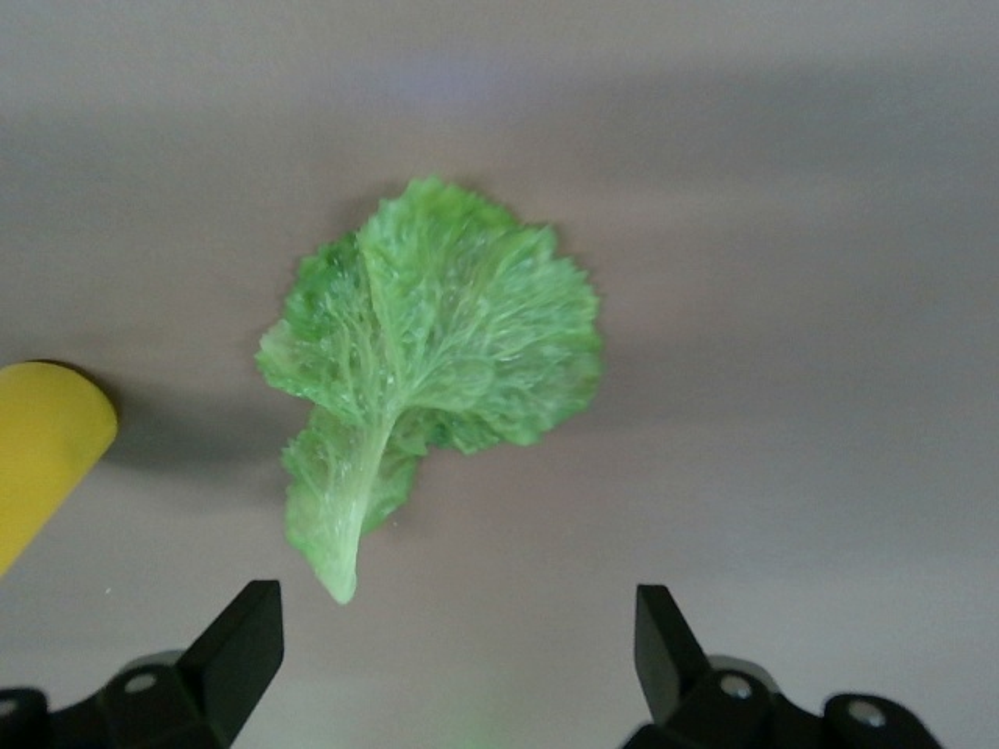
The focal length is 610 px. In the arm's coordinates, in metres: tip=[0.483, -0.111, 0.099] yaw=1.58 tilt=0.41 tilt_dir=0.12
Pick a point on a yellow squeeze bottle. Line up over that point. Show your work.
Yellow squeeze bottle: pixel (56, 417)
Spot straight below the gripper: (462, 414)
Gap right in the image ≈ -0.145 m
Gap up in the image ≈ 0.014 m
Image right, in the arm's axes = (cos(yaw), sin(yaw)) = (cos(1.58), sin(1.58)) = (-0.009, 1.000)
Image up, in the arm's axes = (-sin(yaw), cos(yaw)) = (-1.000, -0.009)
Move = gap right · image right + gap up · image up = -0.145 · (-0.009, 1.000) + 0.014 · (-1.000, -0.009) = (-0.013, -0.145) m
Target = tip + move = (0.483, -0.111) + (-0.013, -0.145) = (0.470, -0.256) m
Length of the move = √((-0.013)² + (-0.145)²) = 0.146 m
Lined up before moving (within 0.02 m)? 0.146 ≥ 0.02, so no
